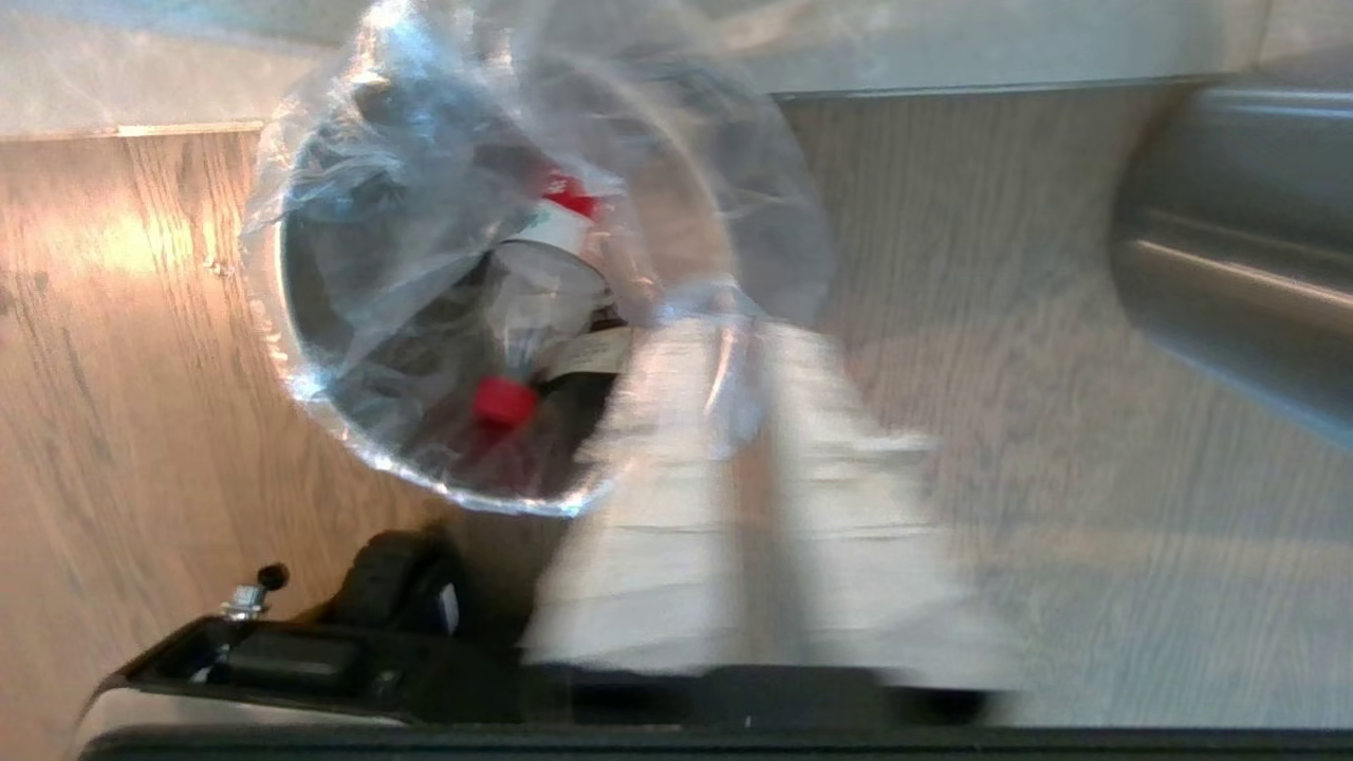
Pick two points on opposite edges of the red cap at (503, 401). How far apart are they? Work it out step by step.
Physical size ~ 3.1 cm
Endpoints: (476, 394), (532, 409)
Apparent size = sqrt((532 - 476)**2 + (409 - 394)**2) = 58 px
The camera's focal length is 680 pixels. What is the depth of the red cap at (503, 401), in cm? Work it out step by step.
Depth = focal length * physical size / apparent size = 680 * 3.1 / 58 = 36.3 cm
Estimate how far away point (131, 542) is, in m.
0.763
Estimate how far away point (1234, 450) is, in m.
0.568
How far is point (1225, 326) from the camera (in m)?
0.413
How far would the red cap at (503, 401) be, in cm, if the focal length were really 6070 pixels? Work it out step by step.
Depth = focal length * physical size / apparent size = 6070 * 3.1 / 58 = 324.4 cm
